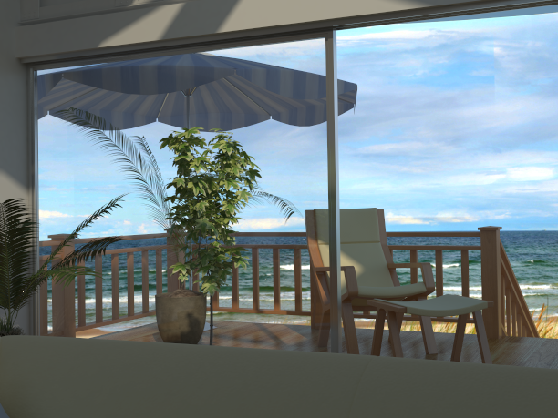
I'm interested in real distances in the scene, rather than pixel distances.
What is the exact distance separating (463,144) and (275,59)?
6.37 m

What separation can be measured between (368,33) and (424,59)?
2.68 ft

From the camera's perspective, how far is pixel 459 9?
13.2ft

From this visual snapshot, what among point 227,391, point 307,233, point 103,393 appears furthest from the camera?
point 307,233

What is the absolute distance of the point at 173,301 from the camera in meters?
4.90

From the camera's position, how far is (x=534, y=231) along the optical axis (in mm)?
10217

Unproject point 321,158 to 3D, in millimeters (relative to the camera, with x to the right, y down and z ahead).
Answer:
(235, -282, 4454)

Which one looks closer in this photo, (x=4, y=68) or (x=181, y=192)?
(x=181, y=192)

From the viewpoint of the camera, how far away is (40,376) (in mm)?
2109

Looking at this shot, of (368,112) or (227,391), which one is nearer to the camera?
(227,391)

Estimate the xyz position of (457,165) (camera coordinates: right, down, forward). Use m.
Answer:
(2.33, -0.57, 10.49)

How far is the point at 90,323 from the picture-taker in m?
5.19

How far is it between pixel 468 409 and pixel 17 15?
4554mm

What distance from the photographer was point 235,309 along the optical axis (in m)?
4.71

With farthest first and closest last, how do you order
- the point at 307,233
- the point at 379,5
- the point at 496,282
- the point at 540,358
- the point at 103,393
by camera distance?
the point at 496,282, the point at 540,358, the point at 307,233, the point at 379,5, the point at 103,393

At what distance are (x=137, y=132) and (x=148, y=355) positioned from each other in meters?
3.13

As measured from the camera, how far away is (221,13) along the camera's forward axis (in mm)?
4589

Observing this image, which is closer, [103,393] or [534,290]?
[103,393]

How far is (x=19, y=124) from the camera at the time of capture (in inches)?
209

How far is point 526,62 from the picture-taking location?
33.5 ft

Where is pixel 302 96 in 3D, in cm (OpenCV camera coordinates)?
(13, -63, 450)

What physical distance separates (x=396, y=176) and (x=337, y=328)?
21.2 feet
